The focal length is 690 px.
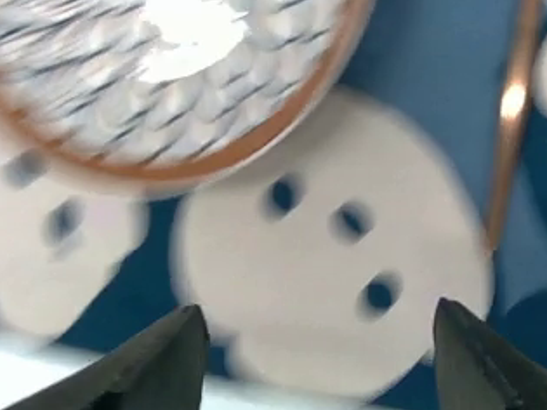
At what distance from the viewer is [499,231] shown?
26.3cm

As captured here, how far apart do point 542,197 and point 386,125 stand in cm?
6.7

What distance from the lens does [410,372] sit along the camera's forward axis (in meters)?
0.284

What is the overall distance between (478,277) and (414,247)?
28mm

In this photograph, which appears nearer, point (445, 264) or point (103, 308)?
point (445, 264)

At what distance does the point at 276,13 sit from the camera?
0.276 meters

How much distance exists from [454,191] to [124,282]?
0.531ft

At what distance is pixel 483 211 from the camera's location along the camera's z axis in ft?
0.867

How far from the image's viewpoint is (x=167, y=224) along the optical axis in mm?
320

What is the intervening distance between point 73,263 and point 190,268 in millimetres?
64

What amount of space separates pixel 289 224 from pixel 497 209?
0.088 metres

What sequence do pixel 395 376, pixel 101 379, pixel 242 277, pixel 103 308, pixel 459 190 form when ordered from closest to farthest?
pixel 101 379 → pixel 459 190 → pixel 395 376 → pixel 242 277 → pixel 103 308

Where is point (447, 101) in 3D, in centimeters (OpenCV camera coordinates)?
(6.8, -4.0, 26.4)

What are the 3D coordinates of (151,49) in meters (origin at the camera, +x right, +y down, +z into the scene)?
(-0.051, -0.066, 0.303)

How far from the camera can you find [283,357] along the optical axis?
1.006 feet

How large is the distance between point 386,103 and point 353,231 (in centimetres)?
5.5

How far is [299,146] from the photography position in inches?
11.43

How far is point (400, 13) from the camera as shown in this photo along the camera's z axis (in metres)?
0.266

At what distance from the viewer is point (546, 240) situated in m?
0.256

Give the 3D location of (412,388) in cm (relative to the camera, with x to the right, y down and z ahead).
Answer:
(5.9, 7.8, 28.5)

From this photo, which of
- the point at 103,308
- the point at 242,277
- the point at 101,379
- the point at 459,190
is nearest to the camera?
the point at 101,379

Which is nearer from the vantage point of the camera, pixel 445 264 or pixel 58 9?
pixel 445 264
